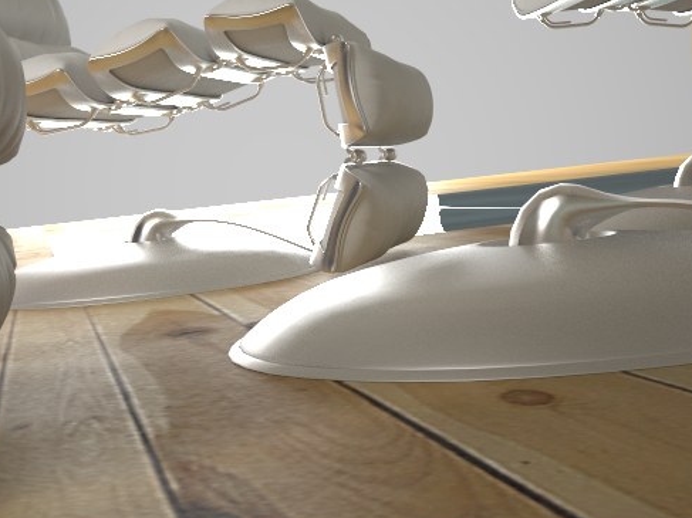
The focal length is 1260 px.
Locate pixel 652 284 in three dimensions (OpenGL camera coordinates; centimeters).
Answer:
(21, -2, -87)

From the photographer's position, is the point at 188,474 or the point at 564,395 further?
the point at 564,395

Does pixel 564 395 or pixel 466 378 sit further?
pixel 466 378

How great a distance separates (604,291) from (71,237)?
3759 millimetres

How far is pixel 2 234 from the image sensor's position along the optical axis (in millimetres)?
1035

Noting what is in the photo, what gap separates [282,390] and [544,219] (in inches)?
11.7

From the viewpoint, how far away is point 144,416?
0.80 m

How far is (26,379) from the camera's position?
1.02 metres

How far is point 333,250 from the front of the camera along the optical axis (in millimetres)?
1570

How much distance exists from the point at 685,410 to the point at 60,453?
34 centimetres

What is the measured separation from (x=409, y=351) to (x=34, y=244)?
3450 millimetres

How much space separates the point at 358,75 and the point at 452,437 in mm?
948

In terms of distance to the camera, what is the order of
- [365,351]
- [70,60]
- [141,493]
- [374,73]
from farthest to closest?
[70,60] → [374,73] → [365,351] → [141,493]

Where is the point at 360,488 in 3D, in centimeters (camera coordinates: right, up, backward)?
(1, -10, -57)

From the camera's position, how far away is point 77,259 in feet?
5.87

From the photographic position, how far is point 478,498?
539 millimetres

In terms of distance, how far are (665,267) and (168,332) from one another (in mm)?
532

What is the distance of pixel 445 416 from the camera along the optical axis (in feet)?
2.34

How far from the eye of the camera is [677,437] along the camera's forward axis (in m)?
0.61

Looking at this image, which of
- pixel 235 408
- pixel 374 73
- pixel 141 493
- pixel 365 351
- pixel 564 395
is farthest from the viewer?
pixel 374 73

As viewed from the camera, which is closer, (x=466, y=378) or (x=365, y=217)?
(x=466, y=378)

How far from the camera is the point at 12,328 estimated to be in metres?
1.45

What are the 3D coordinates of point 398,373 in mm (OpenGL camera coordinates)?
(34, -75, -841)
